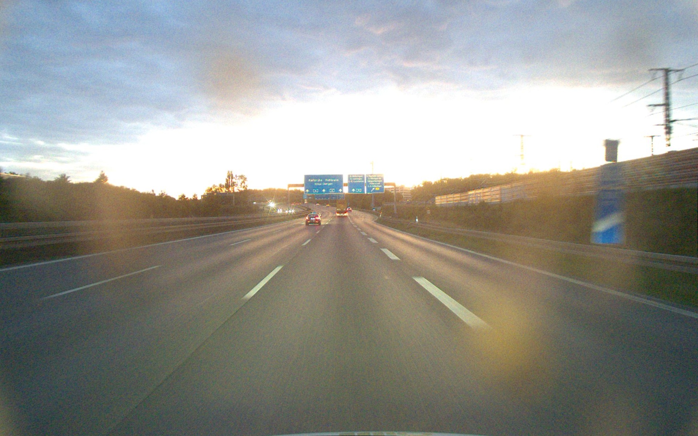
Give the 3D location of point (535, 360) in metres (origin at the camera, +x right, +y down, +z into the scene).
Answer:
(1.88, 1.45, 6.09)

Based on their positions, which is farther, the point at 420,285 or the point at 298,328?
the point at 420,285

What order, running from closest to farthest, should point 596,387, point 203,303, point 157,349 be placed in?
point 596,387 → point 157,349 → point 203,303

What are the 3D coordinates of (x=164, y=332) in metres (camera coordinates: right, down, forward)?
(-2.42, 1.43, 7.46)

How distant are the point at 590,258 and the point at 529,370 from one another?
12131mm

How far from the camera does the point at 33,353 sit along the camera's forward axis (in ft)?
20.7

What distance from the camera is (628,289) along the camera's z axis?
478 inches

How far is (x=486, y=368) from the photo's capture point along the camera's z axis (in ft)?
19.1

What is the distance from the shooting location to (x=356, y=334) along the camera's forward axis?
7.50 meters

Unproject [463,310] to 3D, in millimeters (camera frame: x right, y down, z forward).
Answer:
(1749, 1465, 9442)

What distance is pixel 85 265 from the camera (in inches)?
659

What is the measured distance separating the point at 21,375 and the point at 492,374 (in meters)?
4.41

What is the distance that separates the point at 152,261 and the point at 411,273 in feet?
27.2

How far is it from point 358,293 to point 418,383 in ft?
19.6

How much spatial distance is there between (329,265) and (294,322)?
29.8 feet

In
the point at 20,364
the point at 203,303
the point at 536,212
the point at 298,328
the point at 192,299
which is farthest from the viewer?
the point at 536,212

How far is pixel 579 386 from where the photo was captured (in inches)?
206

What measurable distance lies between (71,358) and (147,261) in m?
12.5

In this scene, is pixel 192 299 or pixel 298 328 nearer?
pixel 298 328

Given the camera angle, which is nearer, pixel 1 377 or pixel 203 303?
pixel 1 377

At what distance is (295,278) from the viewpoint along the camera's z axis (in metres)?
13.7

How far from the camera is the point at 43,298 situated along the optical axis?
10339 millimetres

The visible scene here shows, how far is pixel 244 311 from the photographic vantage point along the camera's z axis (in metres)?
9.12
